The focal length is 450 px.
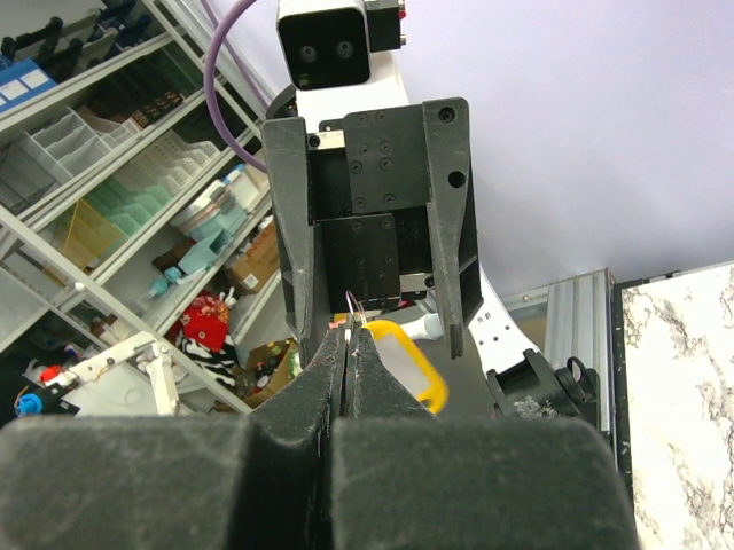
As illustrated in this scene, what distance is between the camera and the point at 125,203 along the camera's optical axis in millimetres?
2070

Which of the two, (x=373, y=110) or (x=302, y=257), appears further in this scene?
(x=373, y=110)

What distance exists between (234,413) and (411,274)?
6.993 feet

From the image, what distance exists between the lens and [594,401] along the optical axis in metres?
0.541

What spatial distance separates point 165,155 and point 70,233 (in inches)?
30.17

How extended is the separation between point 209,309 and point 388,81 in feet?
6.462

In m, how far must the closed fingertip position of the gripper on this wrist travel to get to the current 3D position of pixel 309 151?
0.107

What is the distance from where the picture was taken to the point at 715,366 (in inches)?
19.75

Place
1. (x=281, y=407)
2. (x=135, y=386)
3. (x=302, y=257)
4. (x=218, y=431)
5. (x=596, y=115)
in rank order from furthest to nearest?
(x=135, y=386)
(x=596, y=115)
(x=302, y=257)
(x=281, y=407)
(x=218, y=431)

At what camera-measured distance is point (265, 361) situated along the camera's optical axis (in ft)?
7.638

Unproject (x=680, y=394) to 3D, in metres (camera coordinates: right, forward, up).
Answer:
(0.351, 0.504, -0.133)

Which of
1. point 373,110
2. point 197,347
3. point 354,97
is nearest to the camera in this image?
point 373,110

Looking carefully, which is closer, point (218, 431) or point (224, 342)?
point (218, 431)

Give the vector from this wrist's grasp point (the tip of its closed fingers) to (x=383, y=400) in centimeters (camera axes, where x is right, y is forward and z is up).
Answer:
(0.9, -6.3, -0.4)

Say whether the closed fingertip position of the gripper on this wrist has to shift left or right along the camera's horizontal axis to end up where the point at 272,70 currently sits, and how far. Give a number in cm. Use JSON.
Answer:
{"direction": "left", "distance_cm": 13.7}

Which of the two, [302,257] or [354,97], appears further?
[354,97]

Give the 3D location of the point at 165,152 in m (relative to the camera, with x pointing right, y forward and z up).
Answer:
(-1.094, 2.393, 0.667)

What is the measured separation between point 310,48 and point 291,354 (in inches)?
82.82

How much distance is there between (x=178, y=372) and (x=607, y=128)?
2025 millimetres

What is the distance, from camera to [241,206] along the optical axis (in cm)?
238.4

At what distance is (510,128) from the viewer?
0.598 meters

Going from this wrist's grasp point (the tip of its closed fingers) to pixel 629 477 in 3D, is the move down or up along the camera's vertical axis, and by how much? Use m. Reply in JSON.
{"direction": "down", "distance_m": 0.195}

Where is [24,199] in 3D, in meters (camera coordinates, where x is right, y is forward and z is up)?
(-1.359, 1.750, 0.305)

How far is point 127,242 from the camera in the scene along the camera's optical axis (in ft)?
6.253

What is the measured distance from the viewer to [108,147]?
6.614 ft

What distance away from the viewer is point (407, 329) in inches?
34.16

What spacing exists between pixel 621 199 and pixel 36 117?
214.2cm
